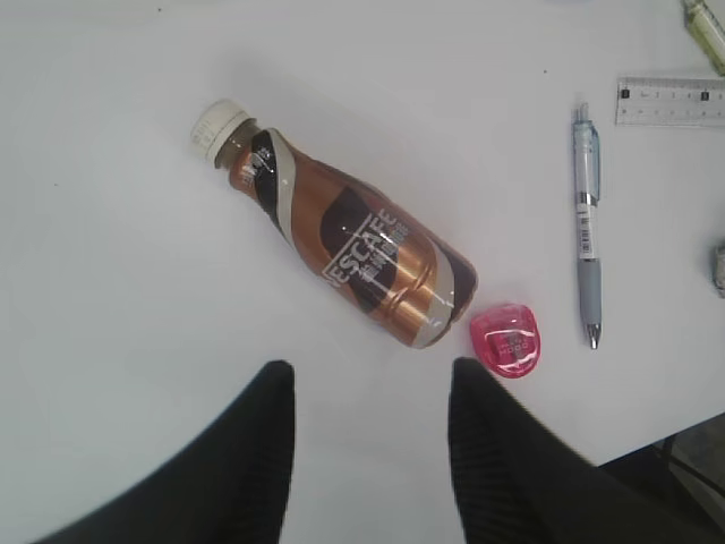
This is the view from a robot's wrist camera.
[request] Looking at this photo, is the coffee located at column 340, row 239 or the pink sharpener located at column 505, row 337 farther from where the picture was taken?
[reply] the pink sharpener
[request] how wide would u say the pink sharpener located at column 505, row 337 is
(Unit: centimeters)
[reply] 3.9 cm
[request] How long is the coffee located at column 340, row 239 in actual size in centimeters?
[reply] 16.5 cm
